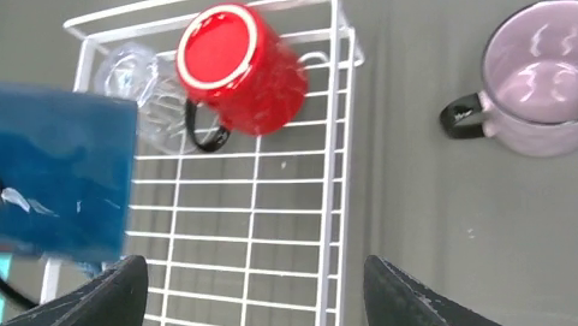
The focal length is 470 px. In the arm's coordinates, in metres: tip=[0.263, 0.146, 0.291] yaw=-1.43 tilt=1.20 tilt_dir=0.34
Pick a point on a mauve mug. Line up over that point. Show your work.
Mauve mug: pixel (555, 76)
Spot straight below the gripper: (408, 311)
Error right in the picture: about 0.132 m
Error up in the picture: about 0.179 m
Picture right, in the arm's axes = (cos(yaw), sin(yaw)) = (cos(-1.43), sin(-1.43)) = (0.140, -0.990)
Picture up, in the arm's axes = (-sin(yaw), cos(yaw)) = (0.990, 0.140)
Move = error right * picture right + error up * picture up = 0.132 * (0.140, -0.990) + 0.179 * (0.990, 0.140) = (0.196, -0.106) m
Goal = tip + move = (0.263, 0.146) + (0.196, -0.106) = (0.459, 0.040) m
Distance to move = sqrt(0.196^2 + (-0.106)^2) = 0.223 m
Lined up to begin with (within 0.02 m)? 0.223 >= 0.02, so no
